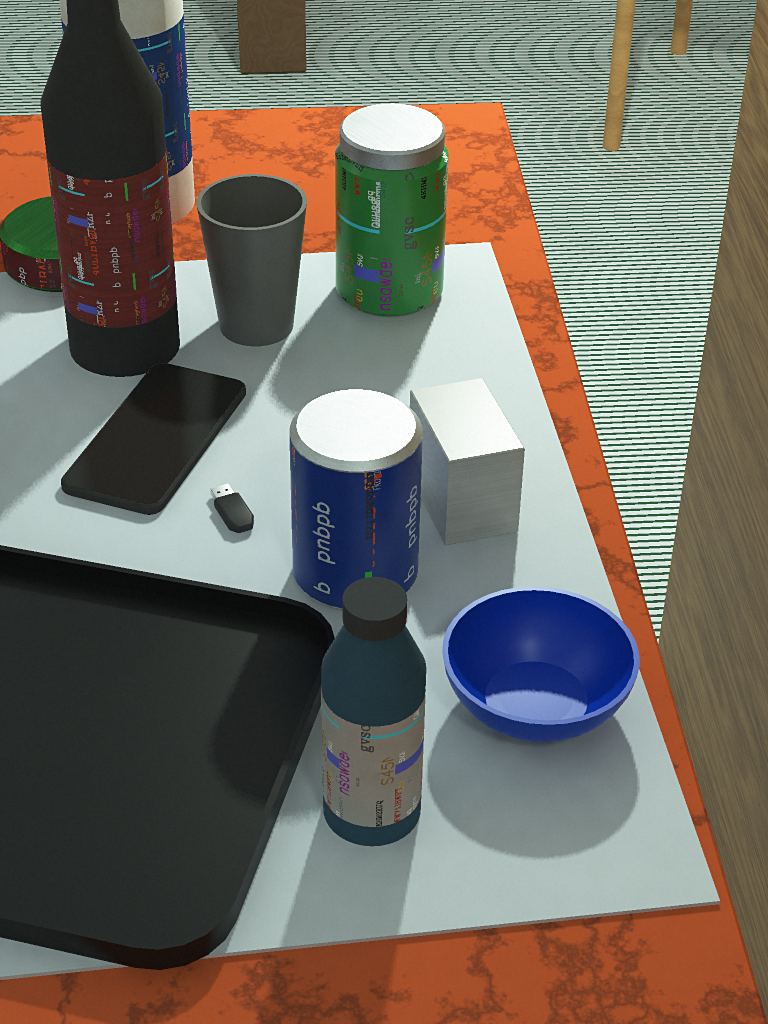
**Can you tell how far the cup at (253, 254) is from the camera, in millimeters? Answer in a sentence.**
It's 1188 millimetres away.

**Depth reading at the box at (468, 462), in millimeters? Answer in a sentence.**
The box at (468, 462) sits about 1048 millimetres away.

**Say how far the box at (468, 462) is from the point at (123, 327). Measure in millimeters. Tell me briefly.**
280 millimetres

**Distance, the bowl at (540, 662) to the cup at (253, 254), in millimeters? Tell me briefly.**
Best guess: 359 millimetres.

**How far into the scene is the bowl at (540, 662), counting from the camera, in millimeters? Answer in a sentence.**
It's about 1004 millimetres away.

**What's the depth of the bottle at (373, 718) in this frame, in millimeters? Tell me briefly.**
Looks like 847 millimetres.

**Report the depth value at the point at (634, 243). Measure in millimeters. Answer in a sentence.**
The camera is 2654 millimetres from the point at (634, 243).

